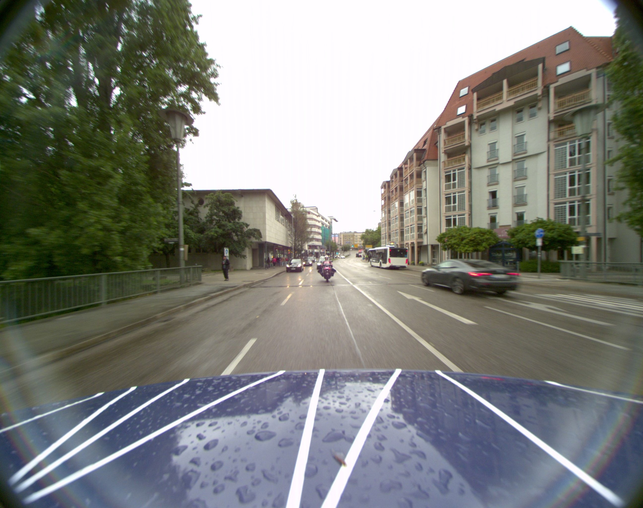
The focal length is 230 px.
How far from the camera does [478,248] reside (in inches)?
892

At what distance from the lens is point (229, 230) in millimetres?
22836

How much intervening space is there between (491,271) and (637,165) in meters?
12.1

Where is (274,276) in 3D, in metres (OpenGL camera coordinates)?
(-4.29, -1.79, -20.16)

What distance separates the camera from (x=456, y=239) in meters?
23.6

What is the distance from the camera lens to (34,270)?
8.78m

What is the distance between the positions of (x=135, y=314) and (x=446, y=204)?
104ft

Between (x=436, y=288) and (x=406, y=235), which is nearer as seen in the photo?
(x=436, y=288)

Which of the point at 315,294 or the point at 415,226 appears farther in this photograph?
the point at 415,226

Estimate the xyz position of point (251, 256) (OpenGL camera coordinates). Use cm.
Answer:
(-913, -2, -2907)

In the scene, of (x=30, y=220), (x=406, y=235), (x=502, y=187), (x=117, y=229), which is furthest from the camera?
(x=406, y=235)

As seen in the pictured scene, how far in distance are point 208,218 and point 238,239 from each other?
4.53 metres

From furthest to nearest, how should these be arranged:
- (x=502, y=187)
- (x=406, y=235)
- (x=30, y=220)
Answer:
1. (x=406, y=235)
2. (x=502, y=187)
3. (x=30, y=220)

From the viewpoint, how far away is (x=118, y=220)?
32.3ft

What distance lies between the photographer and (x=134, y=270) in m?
9.88

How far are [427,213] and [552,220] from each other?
1625 centimetres

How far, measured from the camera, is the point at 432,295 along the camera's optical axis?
9099mm

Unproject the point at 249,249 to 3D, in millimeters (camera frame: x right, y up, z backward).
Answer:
(-7876, 755, -24411)

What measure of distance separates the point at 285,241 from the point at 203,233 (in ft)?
51.7

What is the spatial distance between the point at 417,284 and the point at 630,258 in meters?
25.0

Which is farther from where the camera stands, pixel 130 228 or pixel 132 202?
pixel 132 202

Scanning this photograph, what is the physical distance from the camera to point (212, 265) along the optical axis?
2751 centimetres

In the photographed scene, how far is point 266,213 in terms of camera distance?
2754 cm
